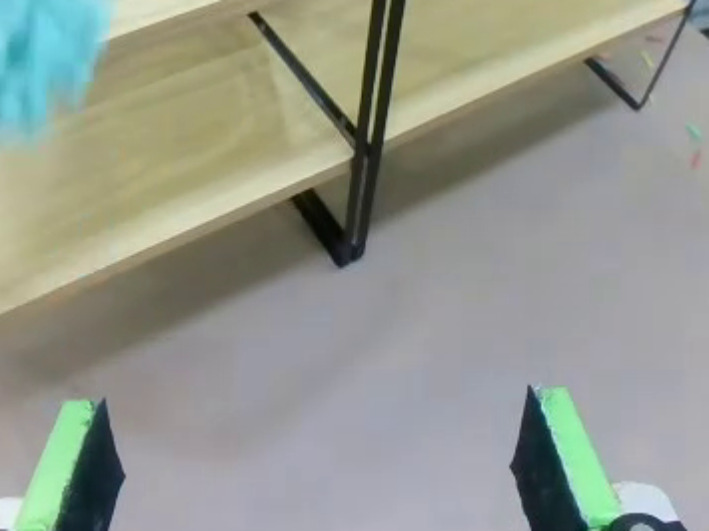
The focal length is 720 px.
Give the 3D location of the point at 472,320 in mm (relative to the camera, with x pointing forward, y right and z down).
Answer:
(647, 106, 50)

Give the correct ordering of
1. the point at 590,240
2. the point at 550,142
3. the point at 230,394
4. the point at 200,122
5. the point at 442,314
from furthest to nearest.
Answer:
the point at 550,142 → the point at 590,240 → the point at 442,314 → the point at 230,394 → the point at 200,122

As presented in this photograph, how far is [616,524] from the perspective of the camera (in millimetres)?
97

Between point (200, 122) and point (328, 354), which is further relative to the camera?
point (328, 354)

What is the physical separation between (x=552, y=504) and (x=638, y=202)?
0.678m

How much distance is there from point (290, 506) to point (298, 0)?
42.8cm

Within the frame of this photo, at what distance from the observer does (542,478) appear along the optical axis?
124mm

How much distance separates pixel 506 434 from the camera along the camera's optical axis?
0.598 m

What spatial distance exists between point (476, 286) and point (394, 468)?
0.188m

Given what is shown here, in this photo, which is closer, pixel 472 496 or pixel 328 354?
pixel 472 496

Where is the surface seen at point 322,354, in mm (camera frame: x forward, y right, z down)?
(620, -27, 77)

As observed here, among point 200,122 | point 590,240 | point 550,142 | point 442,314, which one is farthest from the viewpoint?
point 550,142

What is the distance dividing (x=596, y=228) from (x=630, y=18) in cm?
21.1

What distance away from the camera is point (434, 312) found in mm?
648

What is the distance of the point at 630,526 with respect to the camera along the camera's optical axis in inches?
3.77

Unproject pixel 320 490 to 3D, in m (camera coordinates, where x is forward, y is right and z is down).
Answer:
(0.563, -0.025, 0.181)

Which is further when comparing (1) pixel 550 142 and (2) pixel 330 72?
(1) pixel 550 142

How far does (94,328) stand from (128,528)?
18.1cm

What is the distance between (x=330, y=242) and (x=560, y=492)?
56.1 cm

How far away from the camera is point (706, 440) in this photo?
606mm

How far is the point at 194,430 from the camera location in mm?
577

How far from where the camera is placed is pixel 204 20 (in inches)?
13.66

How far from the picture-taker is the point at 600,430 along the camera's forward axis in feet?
1.986
